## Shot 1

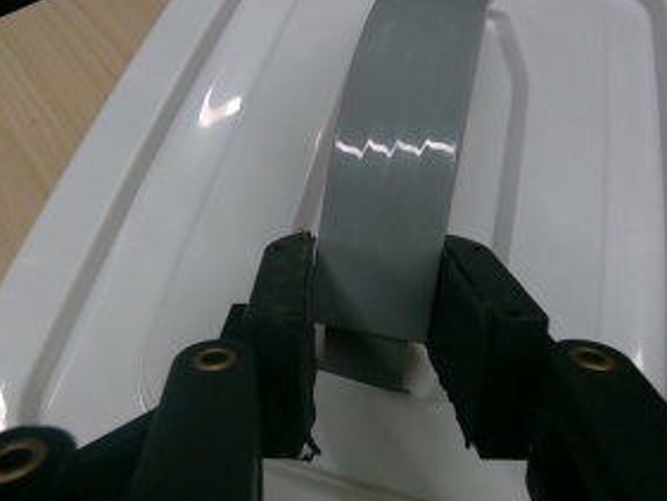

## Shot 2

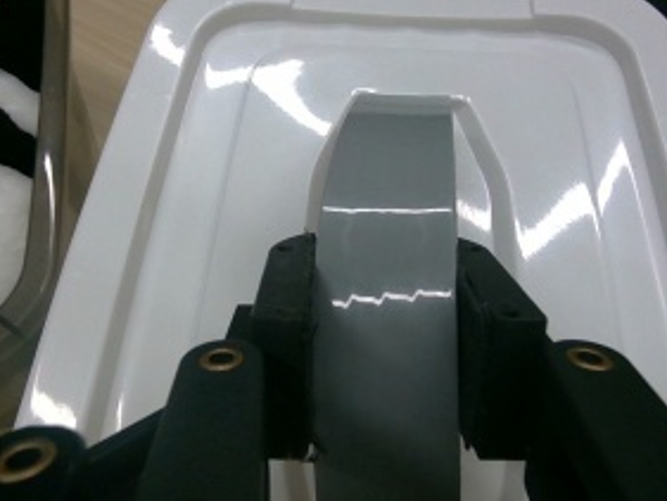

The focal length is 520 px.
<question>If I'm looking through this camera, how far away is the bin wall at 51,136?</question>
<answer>I'd estimate 0.204 meters.</answer>
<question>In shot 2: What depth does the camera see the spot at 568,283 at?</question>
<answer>It's roughly 0.135 meters from the lens.</answer>
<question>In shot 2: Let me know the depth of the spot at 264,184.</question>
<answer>It's roughly 0.161 meters from the lens.</answer>
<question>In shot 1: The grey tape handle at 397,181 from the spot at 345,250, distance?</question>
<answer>Somewhere around 0.018 meters.</answer>
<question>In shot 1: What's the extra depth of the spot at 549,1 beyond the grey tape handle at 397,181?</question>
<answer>Looks like 0.189 meters.</answer>
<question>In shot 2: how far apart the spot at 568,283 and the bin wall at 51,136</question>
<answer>That's roughly 0.195 meters.</answer>
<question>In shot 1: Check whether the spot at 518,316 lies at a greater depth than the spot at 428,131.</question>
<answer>No.</answer>
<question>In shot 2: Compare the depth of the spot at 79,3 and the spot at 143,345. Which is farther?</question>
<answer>The farther one is the spot at 79,3.</answer>
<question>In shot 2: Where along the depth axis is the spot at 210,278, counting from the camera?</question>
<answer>That's 0.148 meters.</answer>
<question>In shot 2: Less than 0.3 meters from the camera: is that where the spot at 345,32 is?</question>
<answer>Yes.</answer>
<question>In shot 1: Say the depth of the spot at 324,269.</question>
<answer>The camera is 0.109 meters from the spot at 324,269.</answer>
